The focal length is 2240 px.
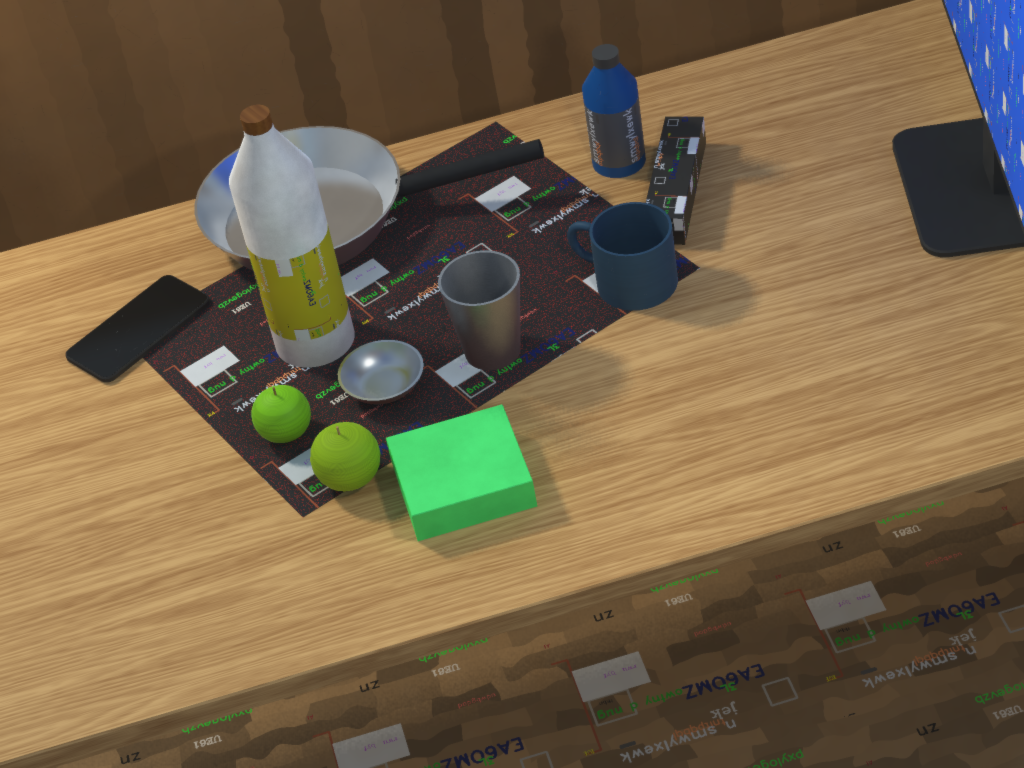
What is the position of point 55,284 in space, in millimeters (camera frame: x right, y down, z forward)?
(-526, -115, 2576)

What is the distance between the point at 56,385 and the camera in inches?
96.51

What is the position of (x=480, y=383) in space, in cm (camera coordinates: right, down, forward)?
(-3.3, -0.1, 236.3)

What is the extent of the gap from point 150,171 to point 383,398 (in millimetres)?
720

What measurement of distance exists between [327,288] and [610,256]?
0.987 feet

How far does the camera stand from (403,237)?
2.55m

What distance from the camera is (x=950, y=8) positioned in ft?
8.22

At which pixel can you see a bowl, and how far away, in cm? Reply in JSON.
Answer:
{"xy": [380, 371], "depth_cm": 239.1}

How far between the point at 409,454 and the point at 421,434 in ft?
0.10

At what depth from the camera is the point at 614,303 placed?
2.42 metres

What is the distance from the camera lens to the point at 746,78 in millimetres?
2679

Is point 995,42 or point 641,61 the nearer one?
point 995,42

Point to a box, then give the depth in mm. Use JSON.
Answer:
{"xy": [461, 472], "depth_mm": 2221}

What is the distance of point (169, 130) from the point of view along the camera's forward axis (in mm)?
2863

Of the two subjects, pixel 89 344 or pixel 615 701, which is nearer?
pixel 89 344

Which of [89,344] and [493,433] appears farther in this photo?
[89,344]

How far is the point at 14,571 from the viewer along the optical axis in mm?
2259

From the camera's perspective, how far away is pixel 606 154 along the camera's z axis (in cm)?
255.6

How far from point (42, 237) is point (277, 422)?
0.76m
